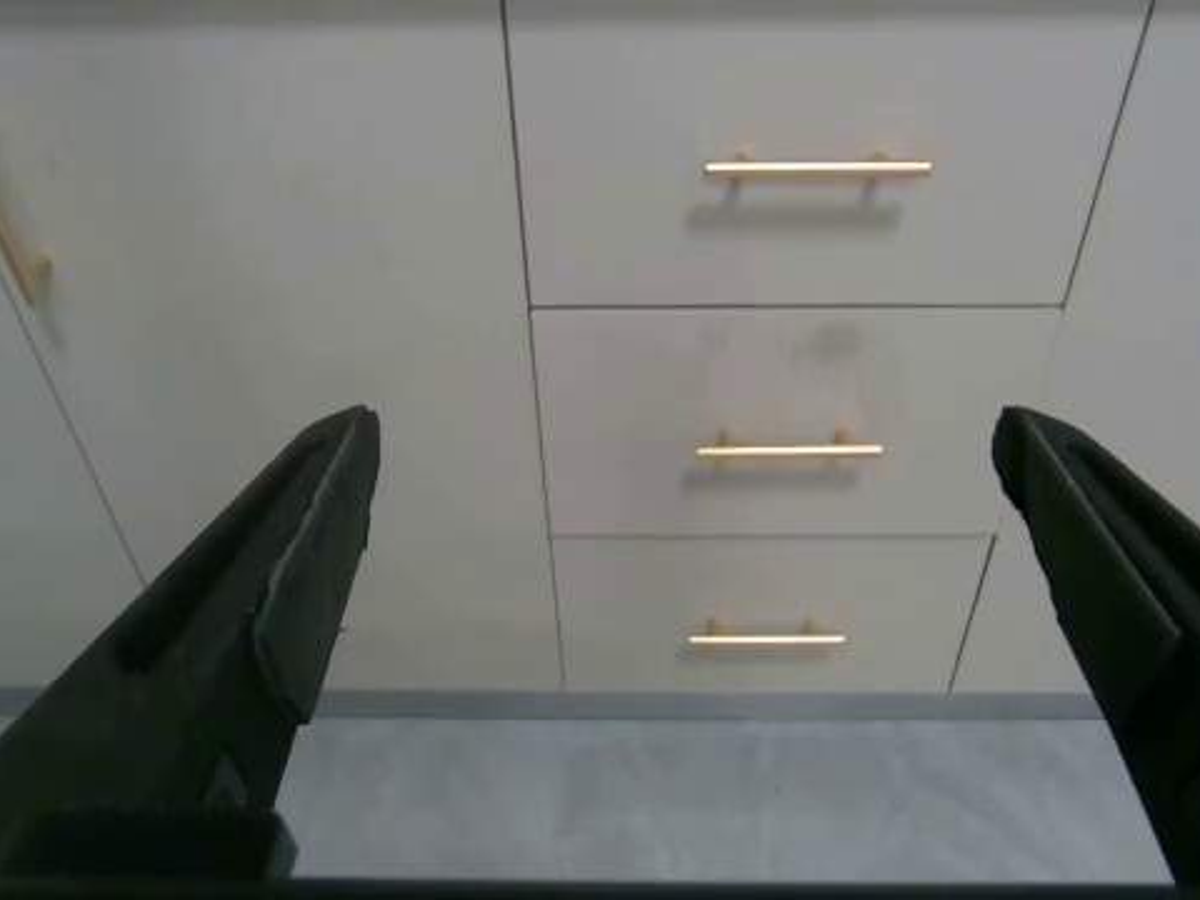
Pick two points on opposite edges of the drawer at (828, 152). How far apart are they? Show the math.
True size ≈ 37.3 cm
Edge pixels: (518, 152), (1103, 152)
Size in the image = 1103 - 518 = 585 px
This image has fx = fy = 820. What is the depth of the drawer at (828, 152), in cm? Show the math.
Distance from the camera = focal length * true size / size in the image = 820 * 37.3 / 585 = 52.3 cm
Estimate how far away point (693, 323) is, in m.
0.588
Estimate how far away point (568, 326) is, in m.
0.590
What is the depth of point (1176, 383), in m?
0.609
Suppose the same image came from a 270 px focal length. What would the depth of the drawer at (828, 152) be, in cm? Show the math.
Distance from the camera = focal length * true size / size in the image = 270 * 37.3 / 585 = 17.2 cm
